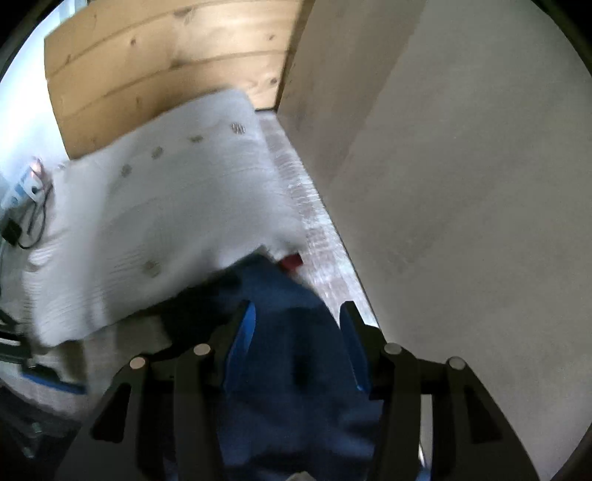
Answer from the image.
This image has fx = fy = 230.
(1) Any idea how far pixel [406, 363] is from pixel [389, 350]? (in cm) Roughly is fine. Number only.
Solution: 1
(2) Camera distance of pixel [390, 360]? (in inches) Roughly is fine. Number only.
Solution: 3
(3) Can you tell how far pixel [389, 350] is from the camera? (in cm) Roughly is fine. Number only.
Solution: 7
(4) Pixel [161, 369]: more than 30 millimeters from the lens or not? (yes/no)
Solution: yes
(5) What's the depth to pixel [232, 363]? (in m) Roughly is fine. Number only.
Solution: 0.07
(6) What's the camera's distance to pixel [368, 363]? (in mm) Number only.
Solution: 70
